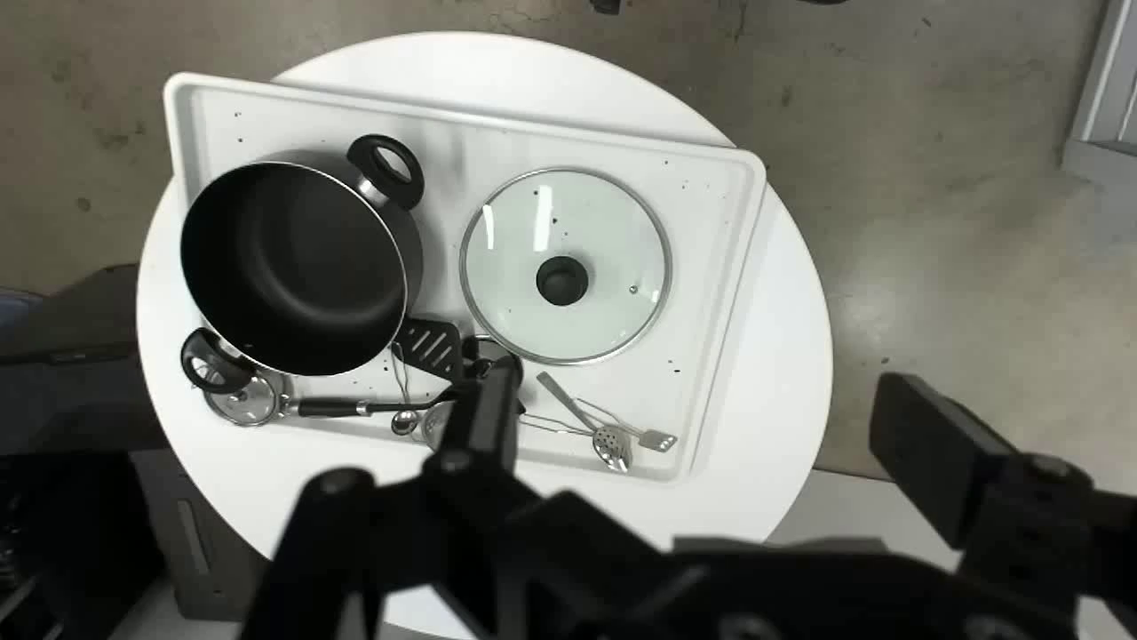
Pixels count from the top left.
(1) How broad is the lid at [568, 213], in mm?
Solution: Close to 248mm.
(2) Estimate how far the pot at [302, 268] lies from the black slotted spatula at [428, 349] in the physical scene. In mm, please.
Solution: It's about 186mm.
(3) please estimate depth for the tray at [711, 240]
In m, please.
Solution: The camera is 0.734m from the tray at [711, 240].
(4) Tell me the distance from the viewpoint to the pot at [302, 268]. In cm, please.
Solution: Around 80.9cm.
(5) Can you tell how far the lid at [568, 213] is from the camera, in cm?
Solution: Looks like 74.2cm.
